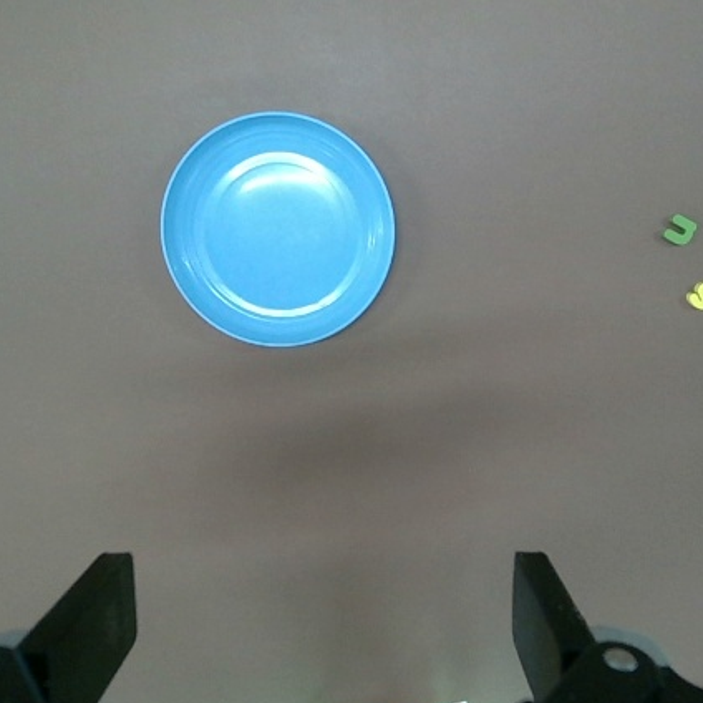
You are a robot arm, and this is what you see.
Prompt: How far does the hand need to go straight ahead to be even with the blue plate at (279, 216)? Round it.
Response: Still 41 cm.

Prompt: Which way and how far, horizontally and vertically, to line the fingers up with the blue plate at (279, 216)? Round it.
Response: Shift 7 cm left and 12 cm up.

